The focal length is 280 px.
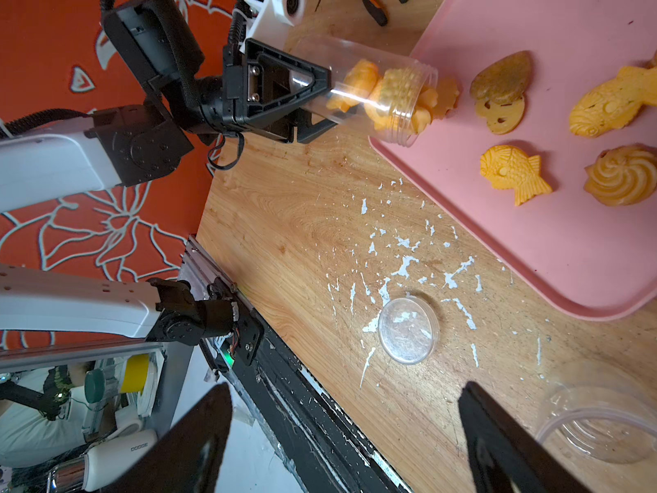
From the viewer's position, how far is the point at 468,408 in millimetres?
89

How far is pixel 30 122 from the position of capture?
27.7 cm

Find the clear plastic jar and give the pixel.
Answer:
(380, 95)

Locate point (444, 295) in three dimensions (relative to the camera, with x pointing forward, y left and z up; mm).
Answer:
(277, -120, -47)

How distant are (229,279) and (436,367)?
441mm

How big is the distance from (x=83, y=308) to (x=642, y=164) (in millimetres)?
579

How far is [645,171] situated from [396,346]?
0.789ft

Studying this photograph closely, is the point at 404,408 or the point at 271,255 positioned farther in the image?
the point at 271,255

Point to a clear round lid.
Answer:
[406, 329]

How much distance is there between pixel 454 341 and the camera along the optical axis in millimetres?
266

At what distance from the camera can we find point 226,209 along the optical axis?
63.1 centimetres

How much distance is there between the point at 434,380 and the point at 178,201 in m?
0.690

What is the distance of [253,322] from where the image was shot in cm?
49.7

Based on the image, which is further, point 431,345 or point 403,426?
point 403,426

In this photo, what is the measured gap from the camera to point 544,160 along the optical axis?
0.226 meters

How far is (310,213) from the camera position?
1.431ft

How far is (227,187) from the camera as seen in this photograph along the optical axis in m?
0.644

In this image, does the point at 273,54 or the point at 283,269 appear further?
the point at 283,269

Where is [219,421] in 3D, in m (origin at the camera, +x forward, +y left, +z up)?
(0.090, 0.034, -0.051)
